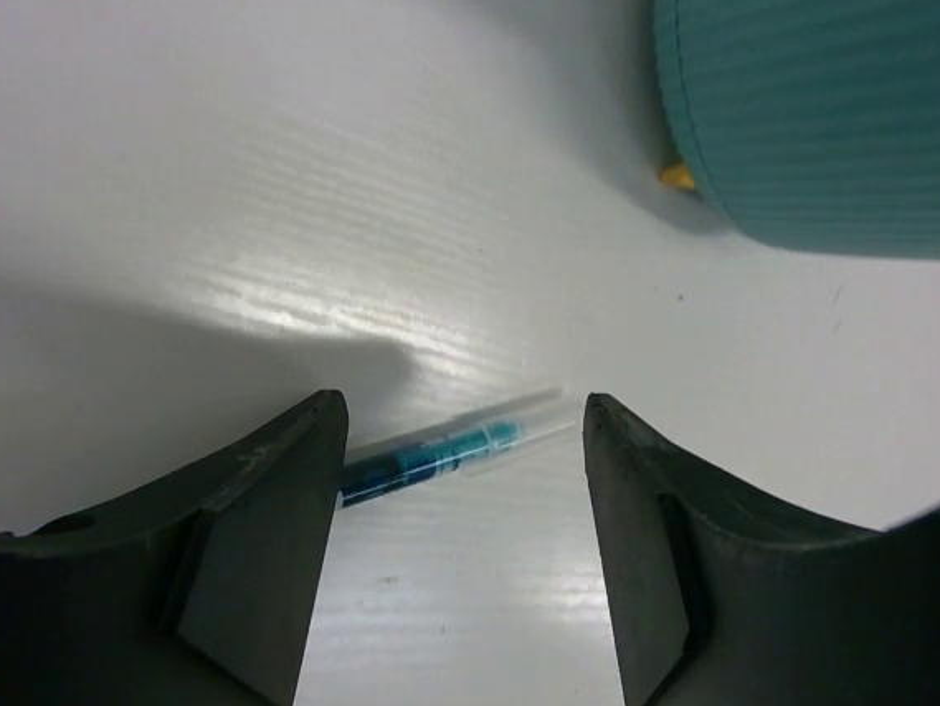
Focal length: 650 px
1. If the gripper were lined up over the teal organiser cup located at (825,57) but meant to reach the blue pen located at (400,467), which way should it shift in the image, left or right?
Options: left | right
left
2. Would a small move of the gripper to the camera's right take it farther from the teal organiser cup located at (825,57)?
Options: yes | no
no
